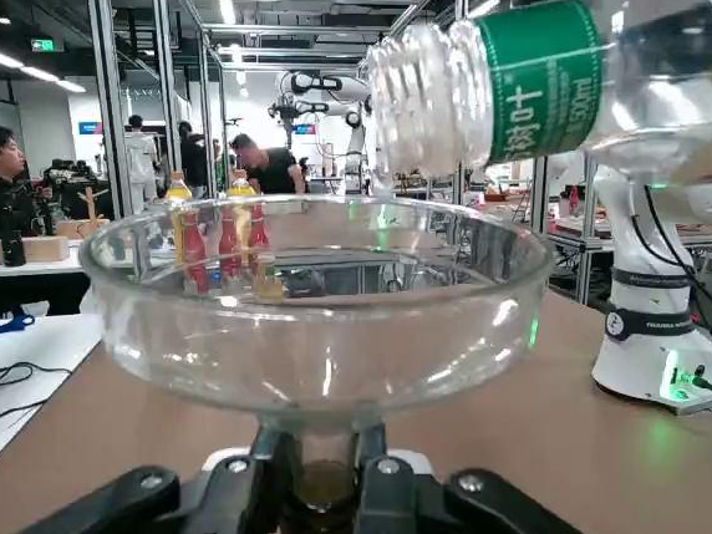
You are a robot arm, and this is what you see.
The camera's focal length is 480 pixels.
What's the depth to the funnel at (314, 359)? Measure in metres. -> approximately 0.095 m
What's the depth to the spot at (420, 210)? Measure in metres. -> approximately 0.200 m
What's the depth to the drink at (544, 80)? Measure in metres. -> approximately 0.189 m
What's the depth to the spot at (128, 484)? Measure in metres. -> approximately 0.101 m
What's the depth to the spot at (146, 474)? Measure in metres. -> approximately 0.104 m
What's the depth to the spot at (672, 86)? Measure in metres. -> approximately 0.178 m
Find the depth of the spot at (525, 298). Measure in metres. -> approximately 0.108 m
